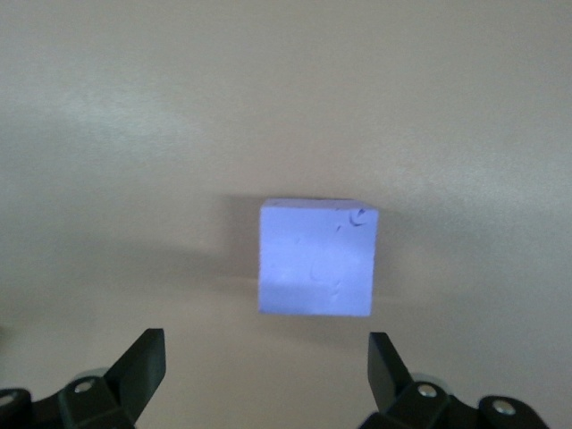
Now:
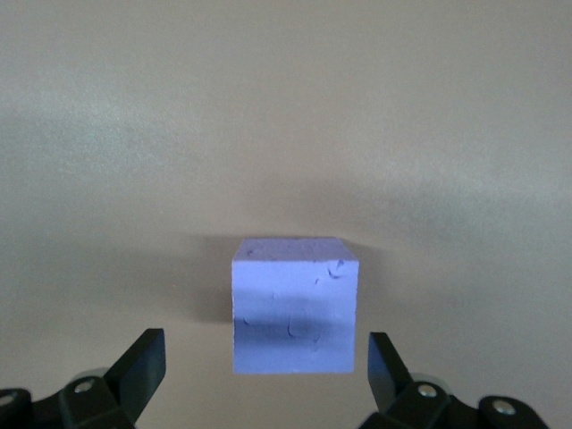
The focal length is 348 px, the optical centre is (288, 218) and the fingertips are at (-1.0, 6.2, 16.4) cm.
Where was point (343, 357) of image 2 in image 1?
[362, 300]
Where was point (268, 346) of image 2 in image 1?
[292, 288]
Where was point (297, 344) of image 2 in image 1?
[318, 287]
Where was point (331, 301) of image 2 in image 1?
[351, 247]
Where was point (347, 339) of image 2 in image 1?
[365, 283]
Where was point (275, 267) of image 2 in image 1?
[300, 213]
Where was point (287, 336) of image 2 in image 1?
[309, 279]
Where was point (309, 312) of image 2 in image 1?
[331, 257]
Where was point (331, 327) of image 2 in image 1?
[351, 272]
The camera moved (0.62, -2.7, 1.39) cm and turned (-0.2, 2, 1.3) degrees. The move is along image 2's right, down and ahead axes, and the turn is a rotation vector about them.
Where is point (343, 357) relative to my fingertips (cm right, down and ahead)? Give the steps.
Match in image 1: (362, 300)
Lens distortion: small
With the camera's turn undone = (362, 300) rotated by (0.2, -2, -1.3) degrees = (351, 297)
Parallax in y = 297 − 357 = -60 px
Pixels from centre = 297 − 218 = 79 px
Depth = (focal length × move down − pixels from centre × move ahead) ÷ parallax = (348 × (-2.7) − 79 × 1.39) ÷ (-60) = (-939.6 − 109.81) ÷ (-60) = -1049.41 ÷ (-60) = 17.5 cm
Right of the camera = (x − centre x) × depth ÷ focal length = (343 − 288) × 17.5 ÷ 348 = 2.8 cm
Down from the camera = (y − centre y) × depth ÷ focal length = (357 − 218) × 17.5 ÷ 348 = 7.0 cm
From the fingertips = (right, down, depth) − fingertips = (2.8, 7.0, 17.5) − (-1.0, 6.2, 16.4) = (3.8, 0.8, 1.1) cm
Between the fingers? maybe
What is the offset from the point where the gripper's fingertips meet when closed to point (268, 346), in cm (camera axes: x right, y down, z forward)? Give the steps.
Match in image 1: (292, 288)
Lens distortion: small
With the camera's turn undone = (292, 288) rotated by (0.2, -2, -1.3) degrees = (281, 287)
Parallax in y = 287 − 346 = -59 px
Pixels from centre = 287 − 218 = 69 px
Depth = (focal length × move down − pixels from centre × move ahead) ÷ parallax = (348 × (-2.7) − 69 × 1.39) ÷ (-59) = (-939.6 − 95.91) ÷ (-59) = -1035.51 ÷ (-59) = 17.6 cm
Right of the camera = (x − centre x) × depth ÷ focal length = (268 − 288) × 17.6 ÷ 348 = -1.0 cm
Down from the camera = (y − centre y) × depth ÷ focal length = (346 − 218) × 17.6 ÷ 348 = 6.5 cm
From the fingertips = (right, down, depth) − fingertips = (-1.0, 6.5, 17.6) − (-1.0, 6.2, 16.4) = (0.0, 0.3, 1.2) cm
Between the fingers? maybe
